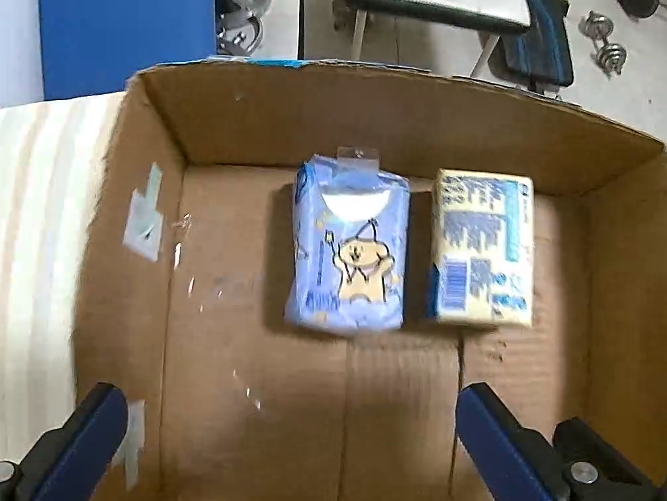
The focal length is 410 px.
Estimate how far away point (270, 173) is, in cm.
26.4
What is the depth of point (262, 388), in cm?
24.4
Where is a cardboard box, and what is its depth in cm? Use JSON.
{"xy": [303, 472], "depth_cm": 23.4}
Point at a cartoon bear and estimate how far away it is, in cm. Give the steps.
Pixel: (361, 260)
Edges: (363, 225), (363, 297)
Size in pixels = 297 − 225 = 72 px
True size ≈ 4.2 cm
Distance from the camera = focal length × true size ÷ size in pixels = 410 × 4.2 ÷ 72 = 23.9 cm
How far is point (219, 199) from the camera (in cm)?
26.1
